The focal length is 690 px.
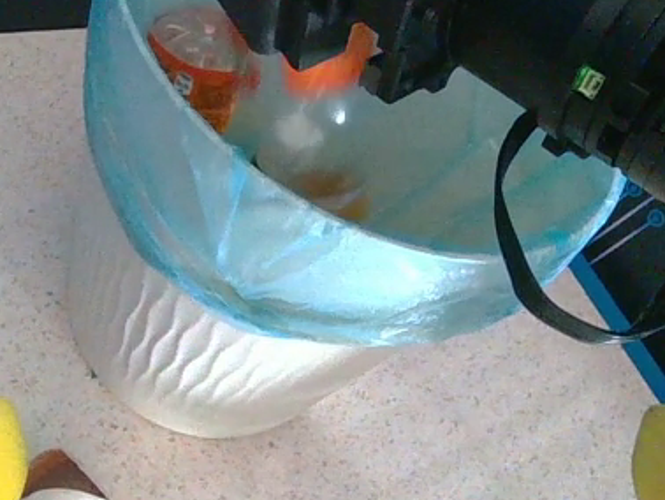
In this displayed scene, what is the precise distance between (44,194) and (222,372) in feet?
0.83

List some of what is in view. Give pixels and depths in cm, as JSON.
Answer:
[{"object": "bin", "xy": [213, 356], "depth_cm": 34.9}]

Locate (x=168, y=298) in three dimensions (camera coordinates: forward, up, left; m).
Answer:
(0.323, -0.022, 0.077)

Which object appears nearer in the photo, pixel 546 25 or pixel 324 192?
pixel 546 25

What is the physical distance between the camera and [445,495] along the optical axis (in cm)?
54.2

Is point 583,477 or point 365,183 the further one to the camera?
point 583,477

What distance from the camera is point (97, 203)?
0.34 m

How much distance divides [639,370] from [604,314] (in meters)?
0.06

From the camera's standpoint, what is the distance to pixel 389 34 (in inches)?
6.61

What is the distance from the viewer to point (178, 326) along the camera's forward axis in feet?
1.11

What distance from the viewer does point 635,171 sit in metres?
0.17

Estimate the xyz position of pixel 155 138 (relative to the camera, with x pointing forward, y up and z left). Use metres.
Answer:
(0.244, 0.041, 0.064)

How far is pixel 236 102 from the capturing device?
0.42 meters

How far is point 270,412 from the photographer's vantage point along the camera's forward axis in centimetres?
42.9

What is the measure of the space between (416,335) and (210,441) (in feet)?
0.82

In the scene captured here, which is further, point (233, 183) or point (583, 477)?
point (583, 477)

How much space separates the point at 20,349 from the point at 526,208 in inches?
13.37

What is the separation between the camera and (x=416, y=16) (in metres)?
0.17
